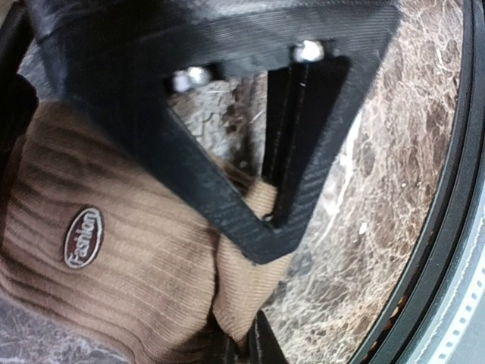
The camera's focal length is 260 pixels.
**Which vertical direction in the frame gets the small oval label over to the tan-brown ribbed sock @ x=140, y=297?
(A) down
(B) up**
A

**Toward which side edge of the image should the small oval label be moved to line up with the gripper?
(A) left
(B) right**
B

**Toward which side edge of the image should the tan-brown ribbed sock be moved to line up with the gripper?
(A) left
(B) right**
B

